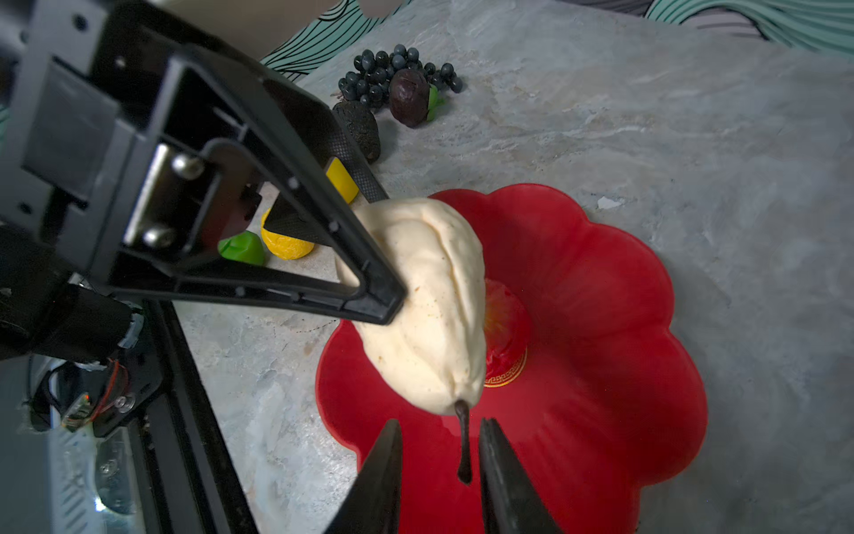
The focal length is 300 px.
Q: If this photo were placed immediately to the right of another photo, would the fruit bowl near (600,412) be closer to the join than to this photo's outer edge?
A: no
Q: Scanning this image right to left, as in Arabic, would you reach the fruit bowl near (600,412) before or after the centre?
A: before
